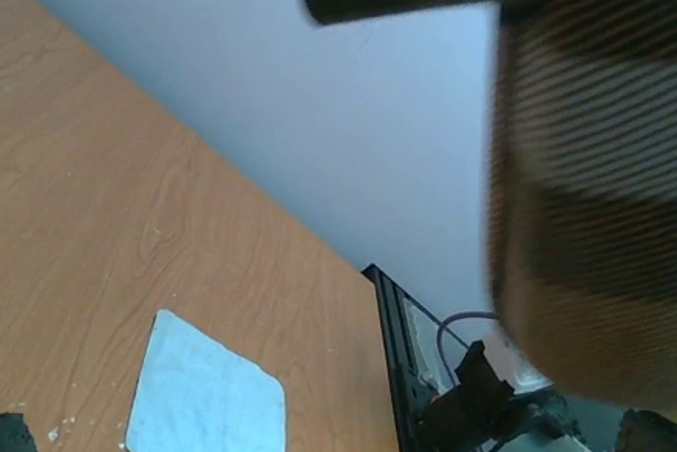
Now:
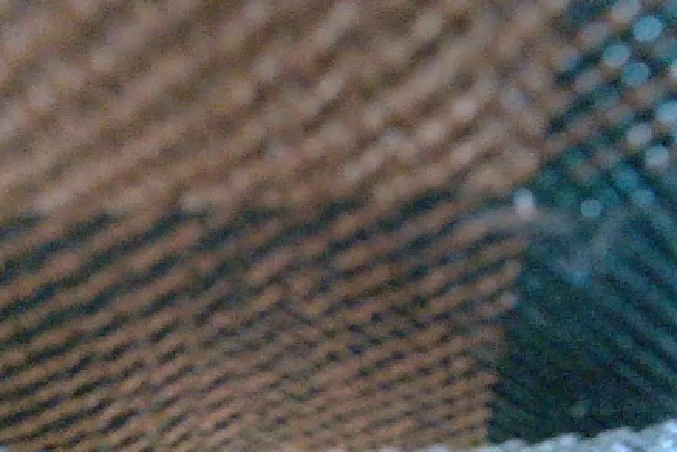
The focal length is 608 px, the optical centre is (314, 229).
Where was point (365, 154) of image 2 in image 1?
out of view
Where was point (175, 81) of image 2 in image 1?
out of view
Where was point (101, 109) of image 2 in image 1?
out of view
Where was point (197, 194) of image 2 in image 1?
out of view
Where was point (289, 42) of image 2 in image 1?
out of view
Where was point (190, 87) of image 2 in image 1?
out of view
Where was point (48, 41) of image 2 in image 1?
out of view
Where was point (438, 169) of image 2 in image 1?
out of view
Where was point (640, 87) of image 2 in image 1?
out of view
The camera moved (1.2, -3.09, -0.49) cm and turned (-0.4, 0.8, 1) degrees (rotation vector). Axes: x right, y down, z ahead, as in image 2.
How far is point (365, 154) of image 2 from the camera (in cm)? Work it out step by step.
In image 1: out of view, so can't triangulate
Depth by eye ≈ 4.3 cm
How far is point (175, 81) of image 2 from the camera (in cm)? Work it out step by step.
In image 1: out of view, so can't triangulate
Depth by eye ≈ 4.1 cm
